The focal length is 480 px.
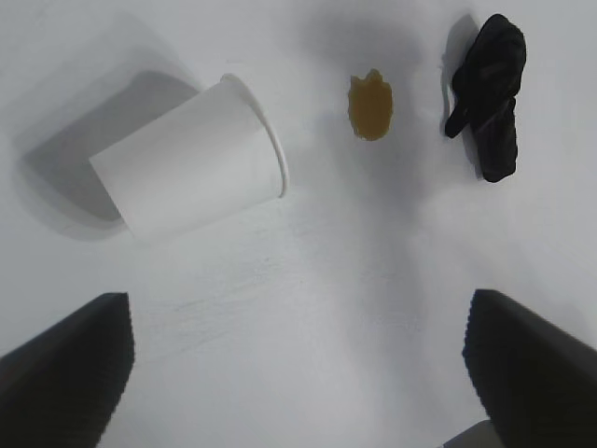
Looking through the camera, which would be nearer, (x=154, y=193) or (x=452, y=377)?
(x=154, y=193)

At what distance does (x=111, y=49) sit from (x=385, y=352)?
0.894 ft

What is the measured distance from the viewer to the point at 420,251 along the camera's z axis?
0.369 m

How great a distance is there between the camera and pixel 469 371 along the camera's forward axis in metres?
0.124

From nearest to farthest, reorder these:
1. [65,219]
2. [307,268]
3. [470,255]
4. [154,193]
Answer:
[154,193], [65,219], [307,268], [470,255]

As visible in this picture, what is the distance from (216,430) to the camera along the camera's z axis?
0.293 metres

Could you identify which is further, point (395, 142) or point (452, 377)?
point (452, 377)

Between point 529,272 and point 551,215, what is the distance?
0.056 m

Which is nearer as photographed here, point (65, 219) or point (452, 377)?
point (65, 219)

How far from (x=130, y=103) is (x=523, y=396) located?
22.3 cm

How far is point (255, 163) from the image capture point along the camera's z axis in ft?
0.722

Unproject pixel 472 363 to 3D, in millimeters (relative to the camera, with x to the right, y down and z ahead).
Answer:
(42, 38, 121)

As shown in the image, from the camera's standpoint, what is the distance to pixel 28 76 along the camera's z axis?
0.737 feet

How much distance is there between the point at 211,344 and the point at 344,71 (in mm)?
192

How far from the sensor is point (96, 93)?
0.790 ft

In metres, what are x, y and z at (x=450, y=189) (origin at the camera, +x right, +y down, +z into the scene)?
(0.113, -0.017, 0.374)

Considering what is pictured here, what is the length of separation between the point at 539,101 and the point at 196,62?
0.303 meters

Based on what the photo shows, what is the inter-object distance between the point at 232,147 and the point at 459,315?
0.885ft

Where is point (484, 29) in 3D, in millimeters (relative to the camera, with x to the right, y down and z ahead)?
(128, -130, 346)

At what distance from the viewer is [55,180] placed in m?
0.235

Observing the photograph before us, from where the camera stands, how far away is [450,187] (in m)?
0.373

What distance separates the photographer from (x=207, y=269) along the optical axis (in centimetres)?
28.0

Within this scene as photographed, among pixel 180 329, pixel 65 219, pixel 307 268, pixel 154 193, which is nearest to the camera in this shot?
pixel 154 193
